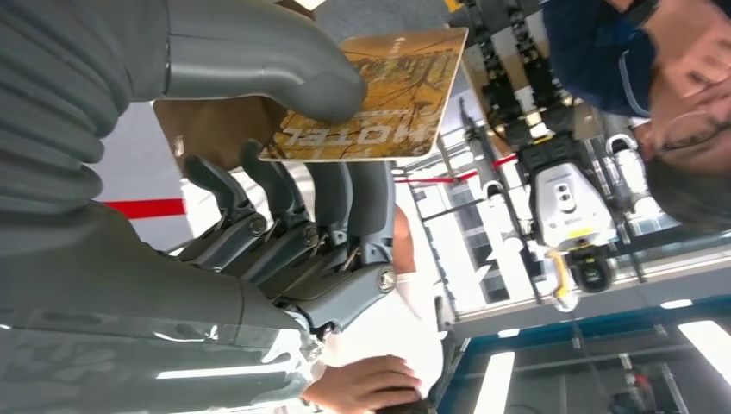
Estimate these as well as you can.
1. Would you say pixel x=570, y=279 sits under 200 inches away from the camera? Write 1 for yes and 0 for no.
1
